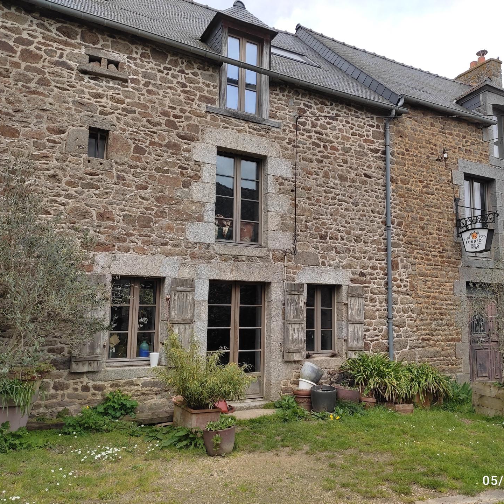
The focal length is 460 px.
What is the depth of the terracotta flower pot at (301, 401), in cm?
668.0
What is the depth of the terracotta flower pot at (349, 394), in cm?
685.9
